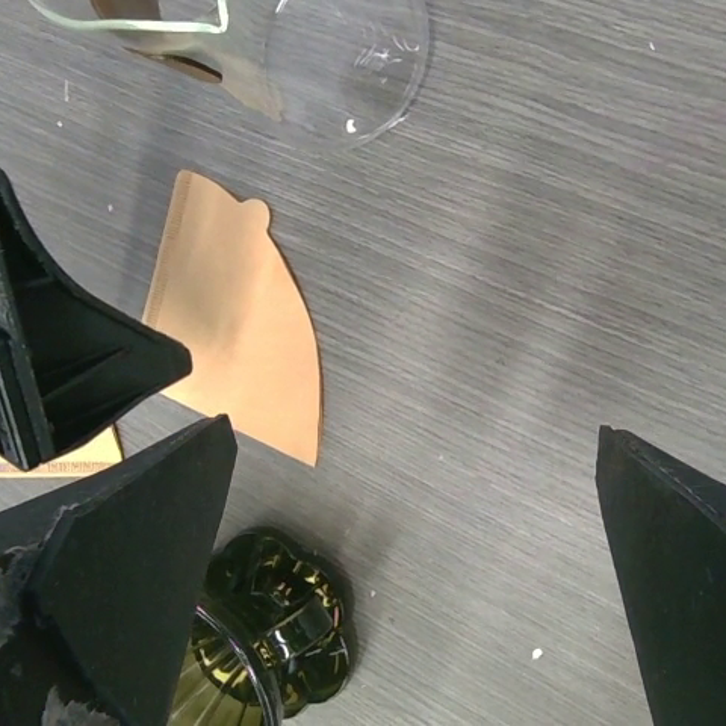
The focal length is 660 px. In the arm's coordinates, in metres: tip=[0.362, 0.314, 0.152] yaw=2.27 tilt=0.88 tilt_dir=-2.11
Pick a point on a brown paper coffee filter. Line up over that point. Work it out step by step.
Brown paper coffee filter: pixel (226, 303)
Spot straight below the gripper: (535, 385)
Offset right in the image ≈ -0.155 m
Offset up in the image ≈ 0.035 m
Image right, in the arm's axes = (cos(yaw), sin(yaw)) = (cos(2.27), sin(2.27)) = (-0.644, 0.765)
Image up, in the arm's axes = (-sin(yaw), cos(yaw)) = (-0.765, -0.644)
Move = offset right · image right + offset up · image up = -0.155 · (-0.644, 0.765) + 0.035 · (-0.765, -0.644) = (0.073, -0.141) m
Goal = tip + move = (0.362, 0.314) + (0.073, -0.141) = (0.435, 0.173) m
Length of the move = √(0.073² + (-0.141)²) = 0.159 m
Lined up before moving (within 0.02 m)? 0.159 ≥ 0.02, so no
